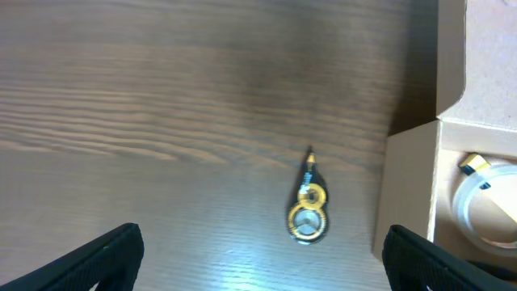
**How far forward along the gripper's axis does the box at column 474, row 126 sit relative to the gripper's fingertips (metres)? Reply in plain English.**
The approach depth from the fingertips to the box at column 474, row 126 is about 0.124 metres.

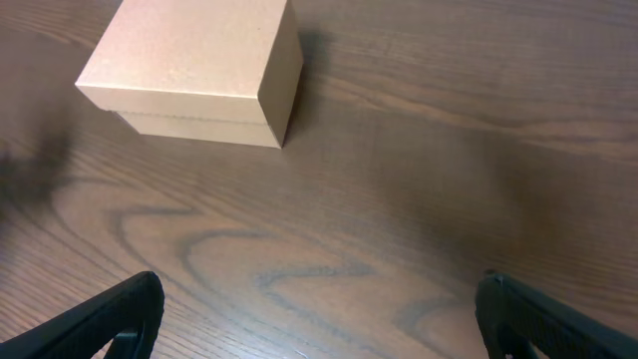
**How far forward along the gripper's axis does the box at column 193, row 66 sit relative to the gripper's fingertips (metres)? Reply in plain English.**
The approach depth from the fingertips to the box at column 193, row 66 is about 0.249 metres.

